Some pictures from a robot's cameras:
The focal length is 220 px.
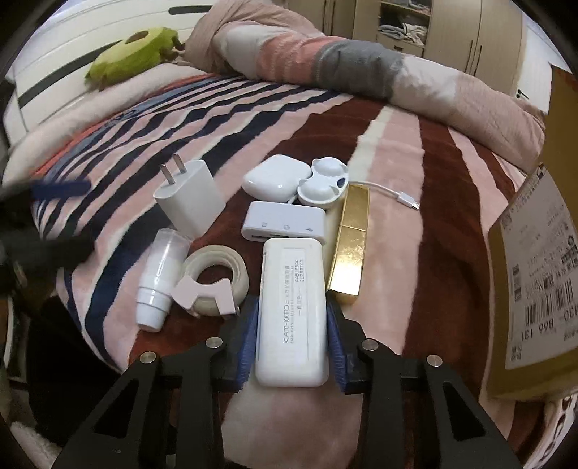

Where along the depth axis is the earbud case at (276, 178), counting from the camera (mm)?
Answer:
165 mm
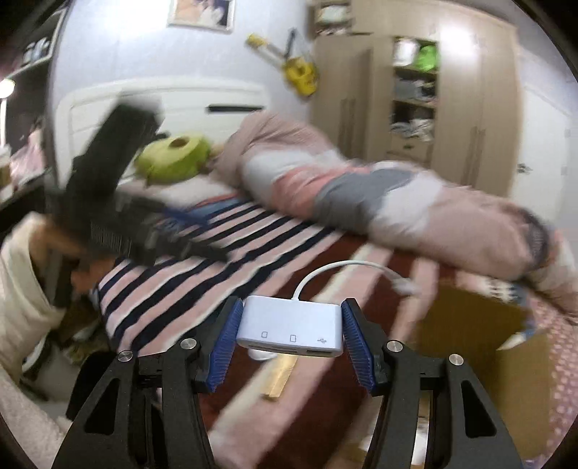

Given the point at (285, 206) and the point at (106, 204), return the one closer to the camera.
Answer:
The point at (106, 204)
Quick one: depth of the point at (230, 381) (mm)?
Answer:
261 mm
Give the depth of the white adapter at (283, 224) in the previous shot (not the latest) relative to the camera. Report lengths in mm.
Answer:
140 mm
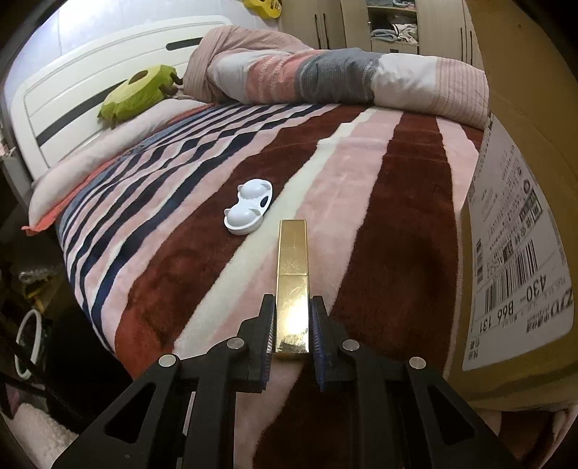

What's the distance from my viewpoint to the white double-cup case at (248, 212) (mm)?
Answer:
168 mm
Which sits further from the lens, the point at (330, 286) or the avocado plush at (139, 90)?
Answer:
The avocado plush at (139, 90)
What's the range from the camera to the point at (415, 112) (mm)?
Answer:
369 mm
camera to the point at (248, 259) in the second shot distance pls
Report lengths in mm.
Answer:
506 mm
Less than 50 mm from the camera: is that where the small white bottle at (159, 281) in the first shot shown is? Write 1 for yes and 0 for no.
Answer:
0
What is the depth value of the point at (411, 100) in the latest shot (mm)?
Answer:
349 mm
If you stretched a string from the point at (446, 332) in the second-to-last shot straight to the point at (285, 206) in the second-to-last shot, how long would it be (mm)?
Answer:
600 mm
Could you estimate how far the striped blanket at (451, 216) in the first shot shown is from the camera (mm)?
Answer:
160 mm
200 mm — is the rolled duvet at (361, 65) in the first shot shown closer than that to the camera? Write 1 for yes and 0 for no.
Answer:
0
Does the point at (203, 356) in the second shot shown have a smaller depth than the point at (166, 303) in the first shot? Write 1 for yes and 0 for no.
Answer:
1
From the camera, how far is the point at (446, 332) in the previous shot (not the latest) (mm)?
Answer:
191 mm
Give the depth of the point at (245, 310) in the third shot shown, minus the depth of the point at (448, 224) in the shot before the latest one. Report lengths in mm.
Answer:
-362 mm
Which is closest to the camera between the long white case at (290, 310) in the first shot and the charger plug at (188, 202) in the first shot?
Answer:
The long white case
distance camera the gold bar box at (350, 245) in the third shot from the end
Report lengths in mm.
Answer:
132 mm
